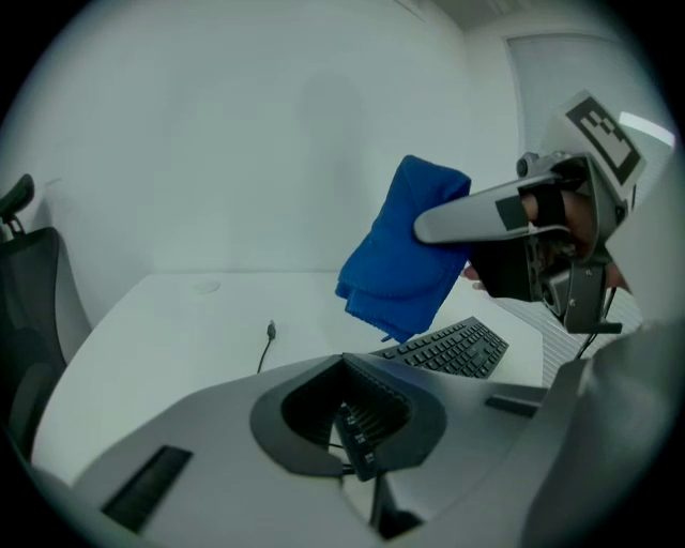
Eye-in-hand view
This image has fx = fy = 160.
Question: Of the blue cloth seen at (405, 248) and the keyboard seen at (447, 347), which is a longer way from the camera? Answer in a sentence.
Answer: Checking the blue cloth seen at (405, 248) against the keyboard seen at (447, 347), the farther from the camera turns out to be the keyboard.

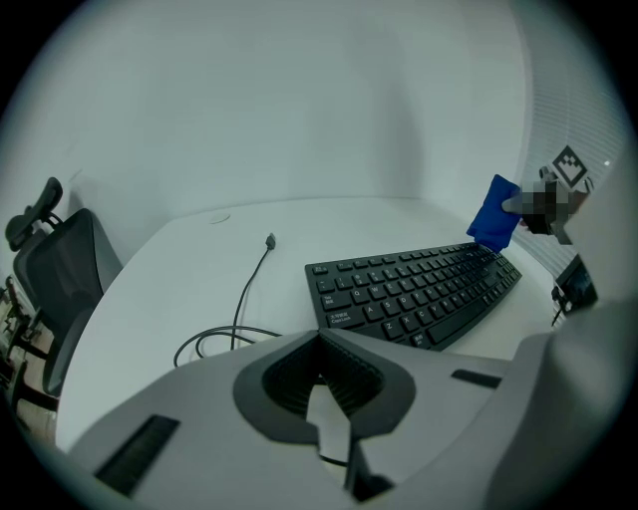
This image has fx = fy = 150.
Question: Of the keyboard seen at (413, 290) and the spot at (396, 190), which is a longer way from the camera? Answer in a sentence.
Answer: Checking the keyboard seen at (413, 290) against the spot at (396, 190), the farther from the camera turns out to be the spot at (396, 190).

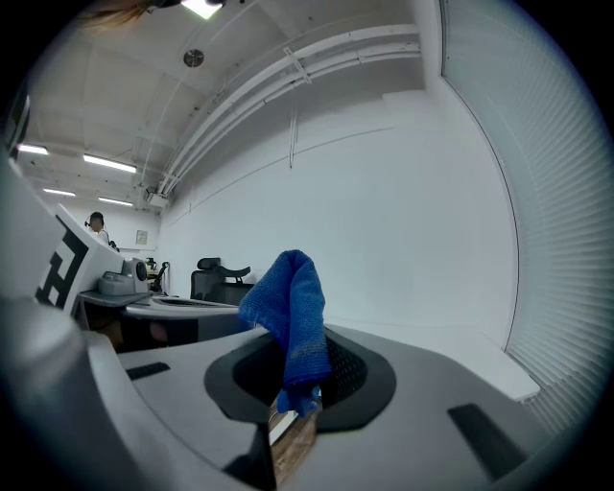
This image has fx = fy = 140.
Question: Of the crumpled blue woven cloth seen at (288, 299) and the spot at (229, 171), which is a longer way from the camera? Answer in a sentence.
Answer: Checking the crumpled blue woven cloth seen at (288, 299) against the spot at (229, 171), the farther from the camera turns out to be the spot at (229, 171).

